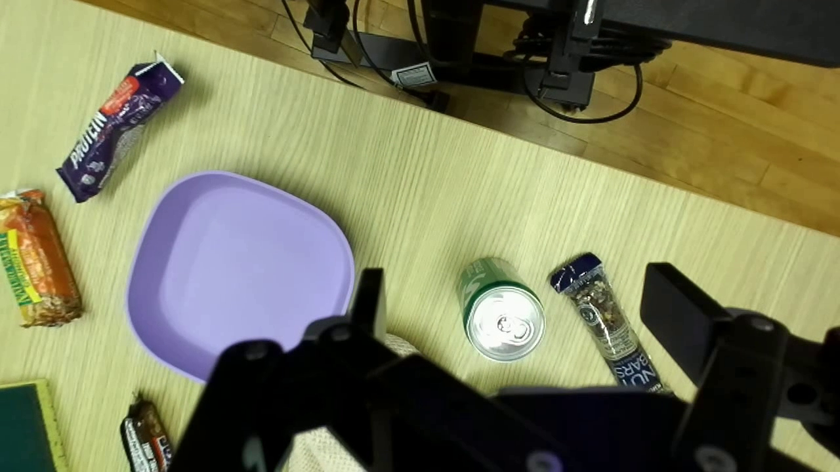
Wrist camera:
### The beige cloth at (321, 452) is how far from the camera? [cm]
Estimated at 37.8 centimeters.

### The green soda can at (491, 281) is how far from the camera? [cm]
Estimated at 33.5 centimeters.

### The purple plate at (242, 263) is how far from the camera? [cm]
Estimated at 43.4 centimeters.

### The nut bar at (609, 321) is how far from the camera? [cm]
Estimated at 40.8 centimeters.

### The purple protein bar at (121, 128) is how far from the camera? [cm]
Estimated at 39.5 centimeters.

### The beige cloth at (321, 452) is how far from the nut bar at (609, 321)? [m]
They're about 0.260 meters apart.

